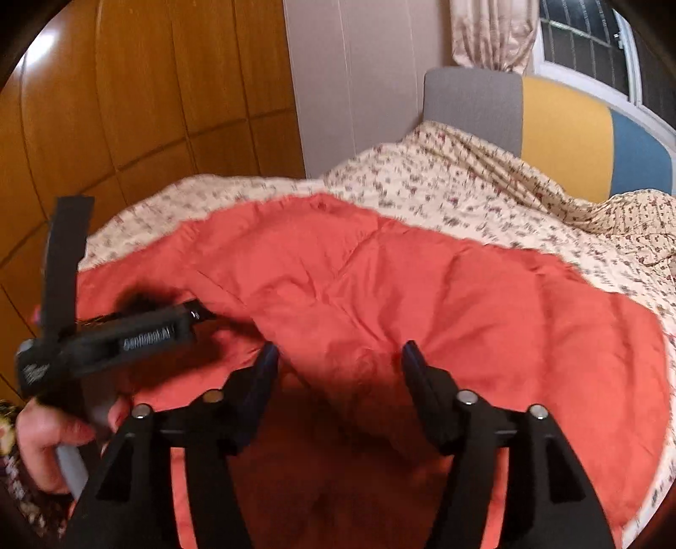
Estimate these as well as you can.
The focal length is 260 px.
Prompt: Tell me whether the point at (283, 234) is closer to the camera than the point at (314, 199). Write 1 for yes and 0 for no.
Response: 1

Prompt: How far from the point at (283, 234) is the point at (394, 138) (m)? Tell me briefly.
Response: That's roughly 1.306 m.

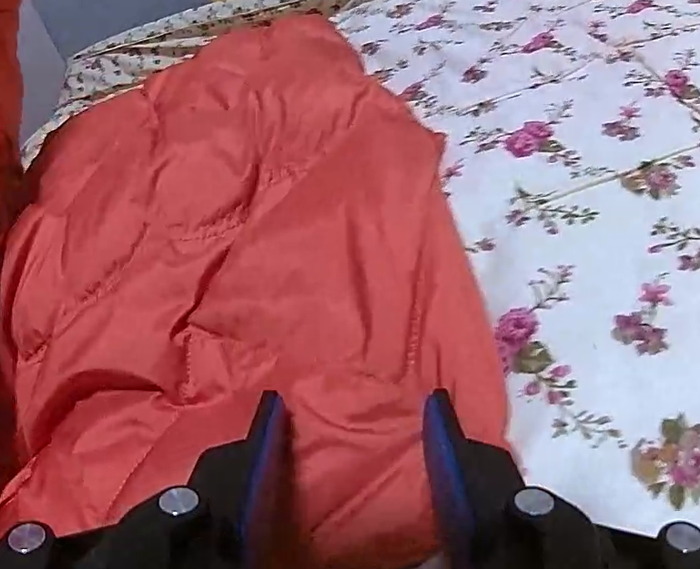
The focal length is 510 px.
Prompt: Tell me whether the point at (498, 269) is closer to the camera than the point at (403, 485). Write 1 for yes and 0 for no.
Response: 0

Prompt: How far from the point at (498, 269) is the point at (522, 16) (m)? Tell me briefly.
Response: That's roughly 0.248 m.

